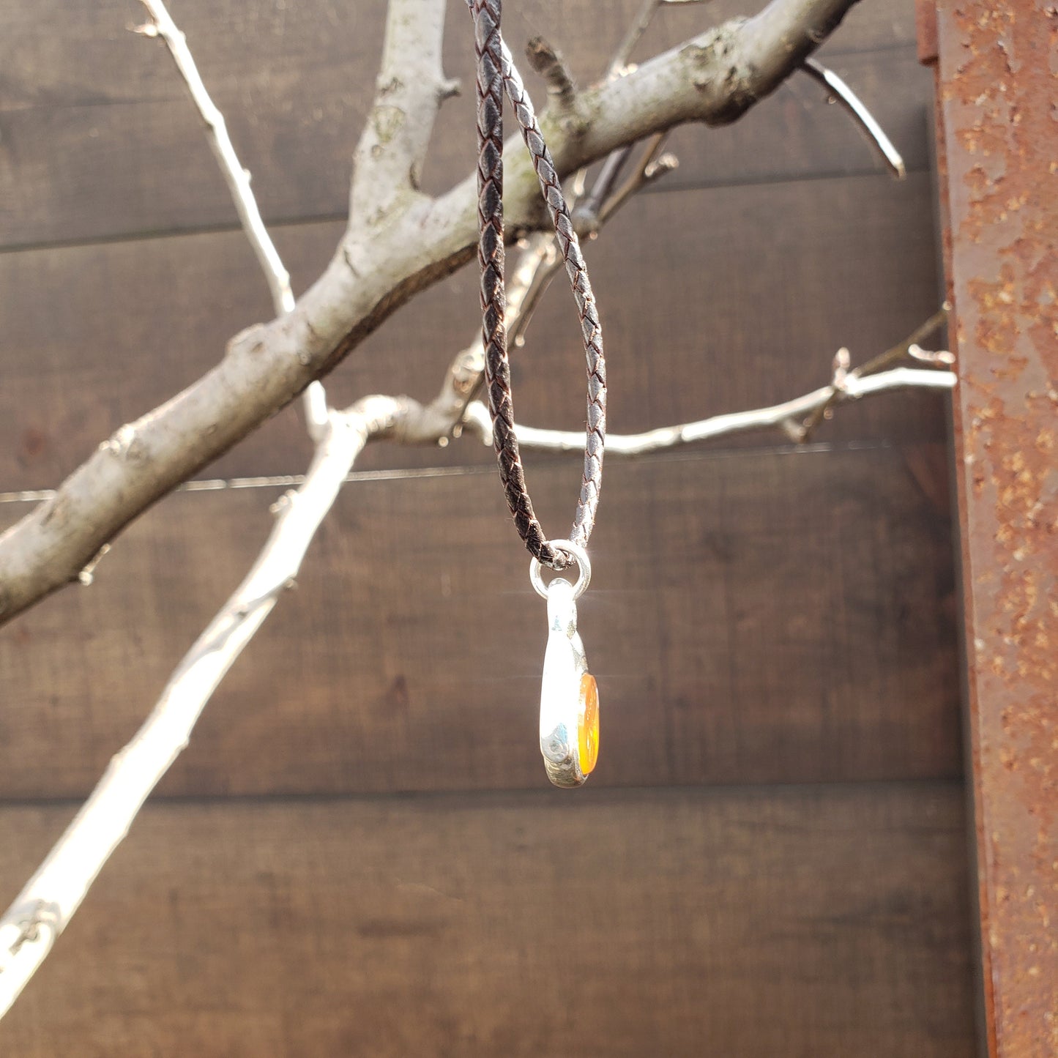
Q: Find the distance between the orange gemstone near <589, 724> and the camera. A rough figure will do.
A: The camera is 26 centimeters from the orange gemstone near <589, 724>.
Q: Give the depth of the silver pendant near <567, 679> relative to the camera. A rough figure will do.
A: 25 centimeters.
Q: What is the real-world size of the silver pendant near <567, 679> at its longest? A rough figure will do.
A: around 4 centimeters
